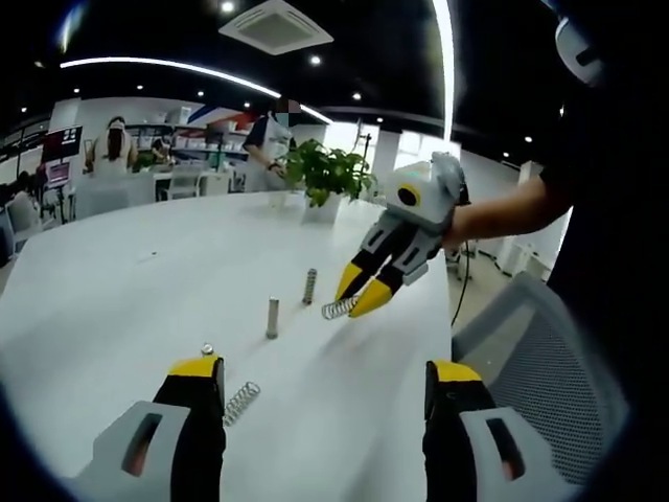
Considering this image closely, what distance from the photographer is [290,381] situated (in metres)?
0.203

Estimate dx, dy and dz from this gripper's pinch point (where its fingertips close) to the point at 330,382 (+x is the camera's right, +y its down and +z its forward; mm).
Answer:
(-3, 72, 96)

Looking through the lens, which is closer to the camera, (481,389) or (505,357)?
(481,389)

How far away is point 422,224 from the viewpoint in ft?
0.756

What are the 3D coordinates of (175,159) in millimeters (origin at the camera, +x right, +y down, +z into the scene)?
(-3093, -1996, 3257)

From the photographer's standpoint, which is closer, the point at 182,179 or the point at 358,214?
the point at 358,214

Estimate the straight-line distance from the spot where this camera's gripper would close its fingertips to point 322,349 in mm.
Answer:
150

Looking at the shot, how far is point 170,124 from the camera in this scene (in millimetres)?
2896

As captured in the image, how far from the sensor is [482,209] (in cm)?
25.4

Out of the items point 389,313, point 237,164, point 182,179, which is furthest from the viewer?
point 237,164

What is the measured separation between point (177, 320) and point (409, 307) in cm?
37.8

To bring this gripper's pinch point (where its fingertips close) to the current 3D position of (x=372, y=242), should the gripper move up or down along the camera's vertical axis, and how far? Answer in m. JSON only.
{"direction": "up", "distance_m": 0.079}

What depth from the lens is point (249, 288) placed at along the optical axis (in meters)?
0.350

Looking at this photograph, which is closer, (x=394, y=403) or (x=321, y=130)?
(x=394, y=403)

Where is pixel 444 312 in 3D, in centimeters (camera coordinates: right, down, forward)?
(22.4, 10.3, 38.5)

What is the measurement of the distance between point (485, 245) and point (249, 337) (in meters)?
5.637

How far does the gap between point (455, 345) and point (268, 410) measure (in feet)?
1.026

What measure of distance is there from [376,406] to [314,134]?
19.874 ft

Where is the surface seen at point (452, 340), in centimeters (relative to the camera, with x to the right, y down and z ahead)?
(21.3, 14.1, 32.9)

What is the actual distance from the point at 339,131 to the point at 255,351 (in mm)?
5696

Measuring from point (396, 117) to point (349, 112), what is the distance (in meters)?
1.180

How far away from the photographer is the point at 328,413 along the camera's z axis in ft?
0.571

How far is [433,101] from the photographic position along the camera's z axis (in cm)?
309.2

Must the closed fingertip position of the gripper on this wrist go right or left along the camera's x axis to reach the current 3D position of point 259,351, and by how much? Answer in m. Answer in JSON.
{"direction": "left", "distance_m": 0.086}

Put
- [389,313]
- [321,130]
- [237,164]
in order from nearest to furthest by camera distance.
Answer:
1. [389,313]
2. [237,164]
3. [321,130]

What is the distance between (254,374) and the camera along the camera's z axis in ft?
0.656

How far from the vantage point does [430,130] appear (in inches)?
163.27
